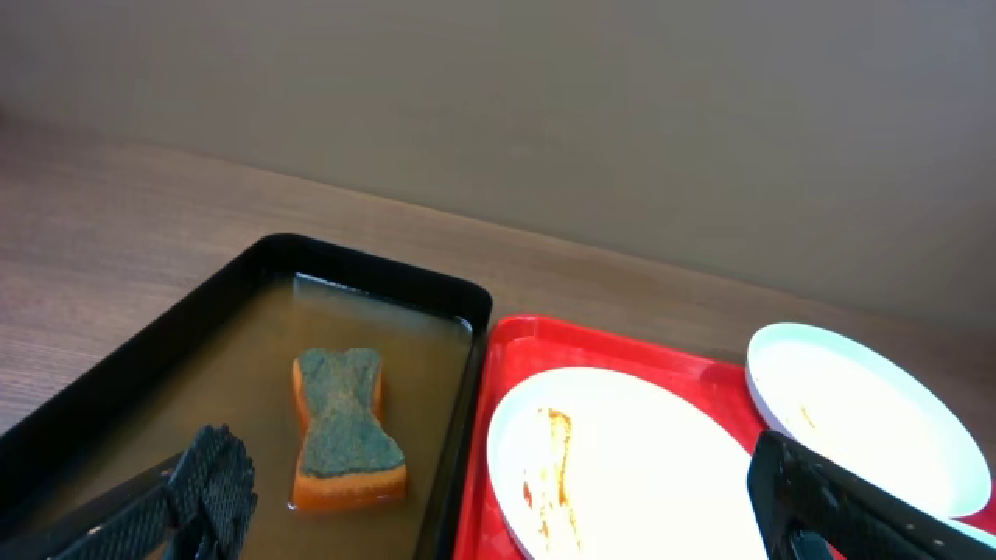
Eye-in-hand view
Q1. Which direction, left or right, aligns the end effector with the black tray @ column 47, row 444?
A1. left

Q2. Is the black tray beyond where the jaws end up after a 5 inches advance along their pointing direction? (Y/N)
A2. N

